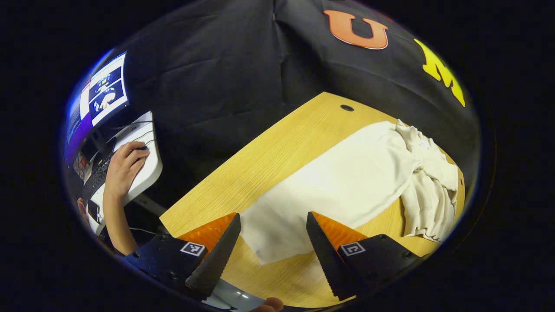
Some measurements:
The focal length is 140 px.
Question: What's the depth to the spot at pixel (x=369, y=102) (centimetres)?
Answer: around 48.8 centimetres

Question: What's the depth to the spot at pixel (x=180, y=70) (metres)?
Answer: around 0.377 metres

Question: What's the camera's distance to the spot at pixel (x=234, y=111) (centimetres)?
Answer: around 65.8 centimetres

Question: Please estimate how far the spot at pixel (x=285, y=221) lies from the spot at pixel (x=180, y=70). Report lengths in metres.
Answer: around 0.730 metres

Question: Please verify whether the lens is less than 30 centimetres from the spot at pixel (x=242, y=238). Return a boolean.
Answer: true

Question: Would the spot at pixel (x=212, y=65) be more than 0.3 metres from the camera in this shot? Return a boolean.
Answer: true

